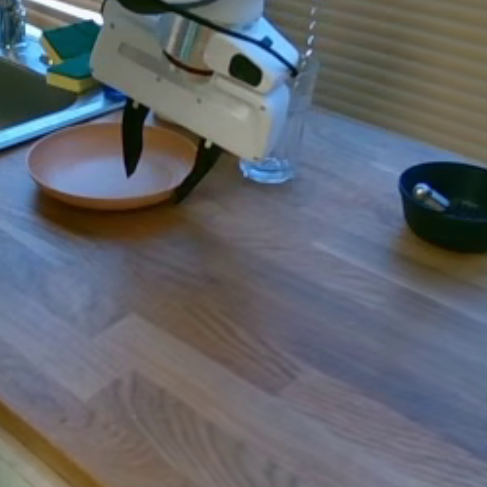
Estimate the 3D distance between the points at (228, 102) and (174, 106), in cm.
5.7
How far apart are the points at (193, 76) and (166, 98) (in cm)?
3.7
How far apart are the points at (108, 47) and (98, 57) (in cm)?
1.7
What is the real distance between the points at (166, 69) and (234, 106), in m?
0.074
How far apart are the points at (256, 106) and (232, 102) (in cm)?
2.5
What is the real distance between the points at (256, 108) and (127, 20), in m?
0.145
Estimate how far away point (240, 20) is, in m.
0.640
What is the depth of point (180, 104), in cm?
72.3
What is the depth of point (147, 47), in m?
0.712
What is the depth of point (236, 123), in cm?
70.2
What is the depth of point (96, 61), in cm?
75.0
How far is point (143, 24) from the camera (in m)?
0.705
